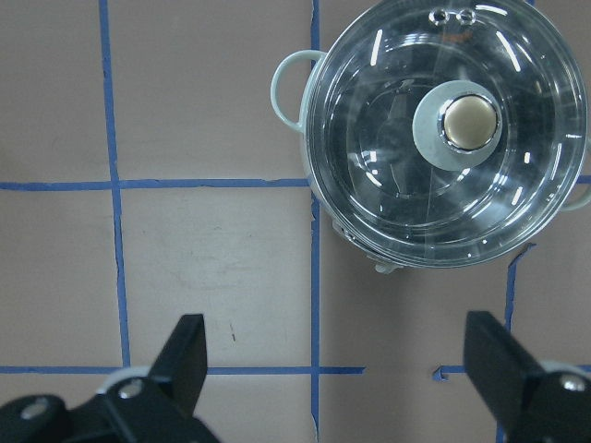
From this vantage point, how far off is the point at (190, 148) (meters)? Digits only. 0.507
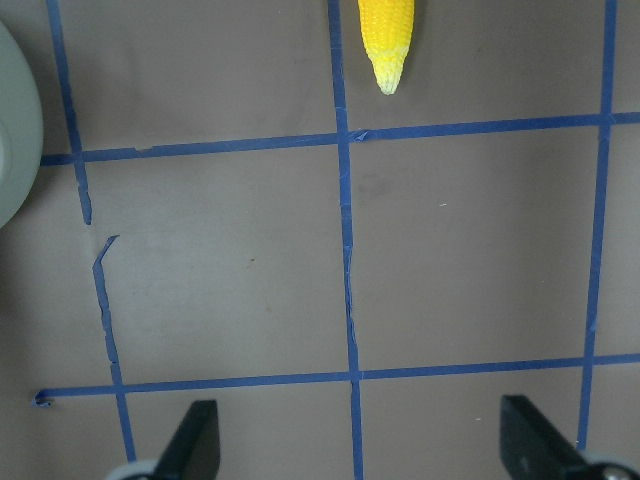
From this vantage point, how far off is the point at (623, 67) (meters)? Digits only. 0.406
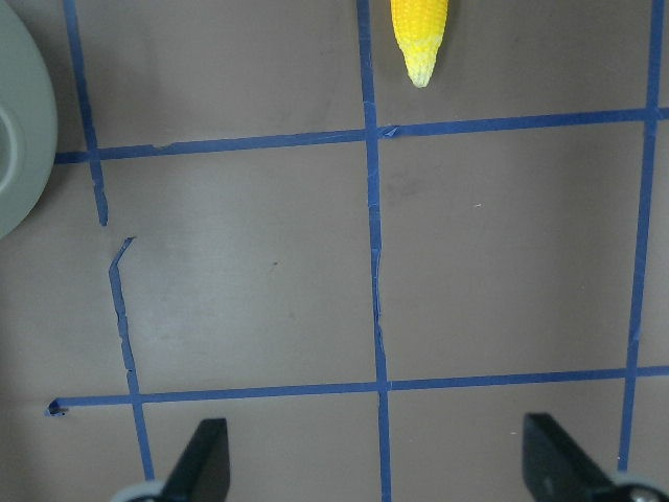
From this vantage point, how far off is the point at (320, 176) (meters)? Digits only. 0.428
